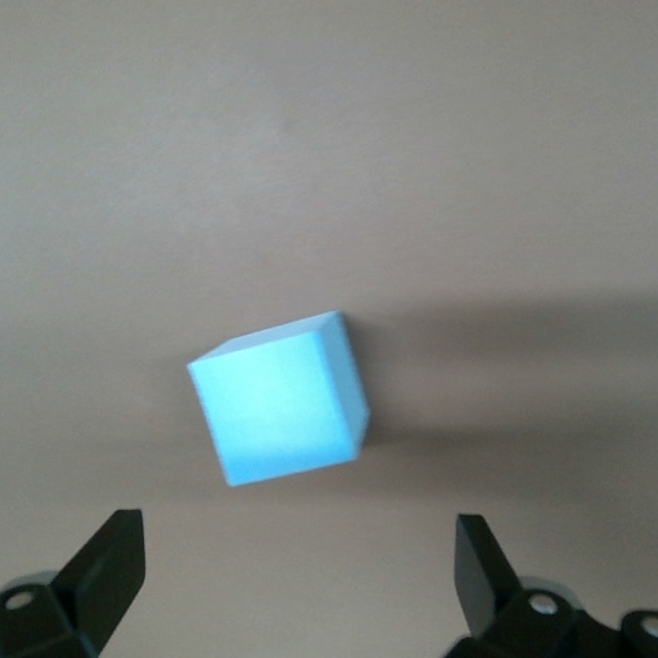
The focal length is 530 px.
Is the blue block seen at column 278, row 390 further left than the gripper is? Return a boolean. true
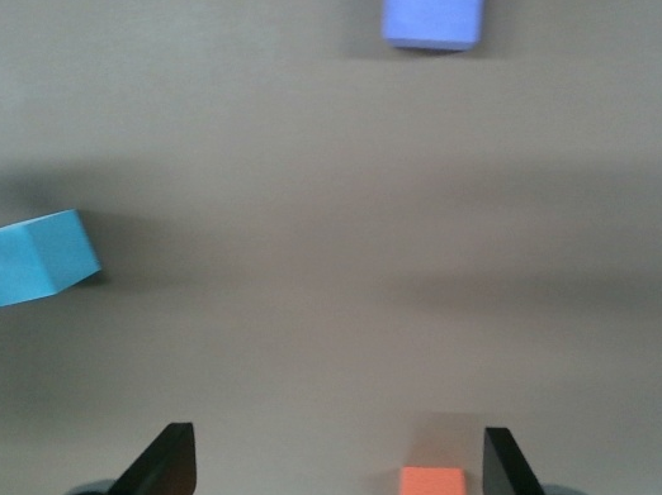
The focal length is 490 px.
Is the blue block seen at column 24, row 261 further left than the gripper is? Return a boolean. true
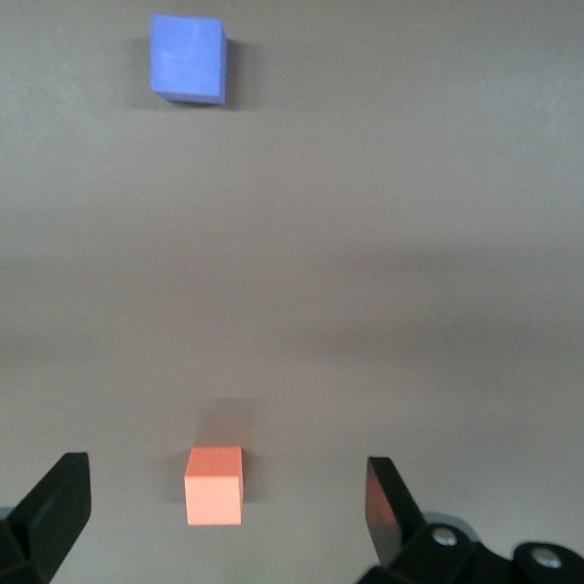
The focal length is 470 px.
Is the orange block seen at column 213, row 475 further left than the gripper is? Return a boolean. true
